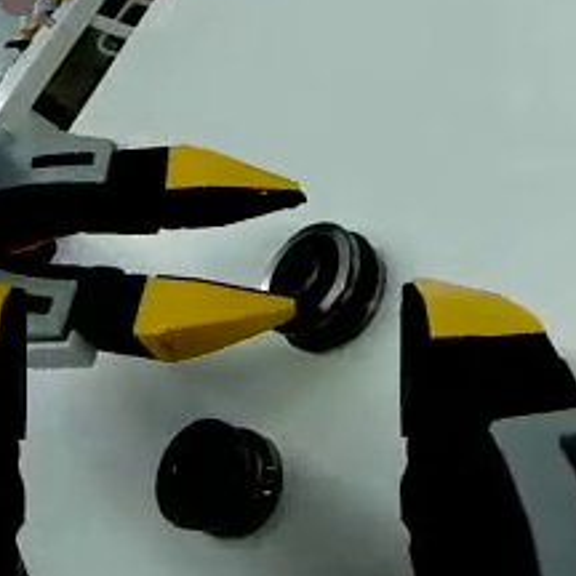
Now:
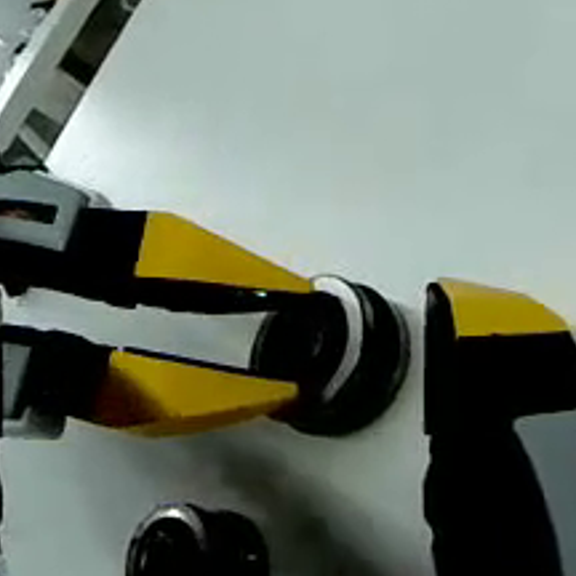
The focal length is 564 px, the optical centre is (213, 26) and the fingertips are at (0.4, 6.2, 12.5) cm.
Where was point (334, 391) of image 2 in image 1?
[331, 303]
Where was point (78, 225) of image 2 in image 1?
[113, 162]
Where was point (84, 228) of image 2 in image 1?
[117, 164]
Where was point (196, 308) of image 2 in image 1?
[213, 221]
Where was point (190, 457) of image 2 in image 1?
[211, 377]
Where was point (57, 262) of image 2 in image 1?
[98, 196]
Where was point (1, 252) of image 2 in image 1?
[46, 194]
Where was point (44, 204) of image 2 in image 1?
[81, 152]
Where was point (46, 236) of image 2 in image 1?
[87, 173]
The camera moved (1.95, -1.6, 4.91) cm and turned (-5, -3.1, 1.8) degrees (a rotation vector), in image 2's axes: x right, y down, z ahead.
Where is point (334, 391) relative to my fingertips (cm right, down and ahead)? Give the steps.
Match in image 1: (331, 303)
Lens distortion: too large to triangulate
Estimated depth: about 10.7 cm
Right of the camera: about 2.8 cm
Down from the camera: about 8.3 cm
From the fingertips = (right, down, depth) - fingertips = (2.8, 8.3, 10.7) - (0.4, 6.2, 12.5) = (2.4, 2.1, -1.8) cm
Is that point where the fingertips would close? no
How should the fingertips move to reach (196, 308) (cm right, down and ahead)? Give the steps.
Match in image 1: (213, 221)
Lens distortion: too large to triangulate
Estimated depth: about 13.7 cm
Right of the camera: about -0.5 cm
Down from the camera: about 7.5 cm
From the fingertips = (right, down, depth) - fingertips = (-0.5, 7.5, 13.7) - (0.4, 6.2, 12.5) = (-0.9, 1.3, 1.2) cm
Is that point where the fingertips would close? maybe
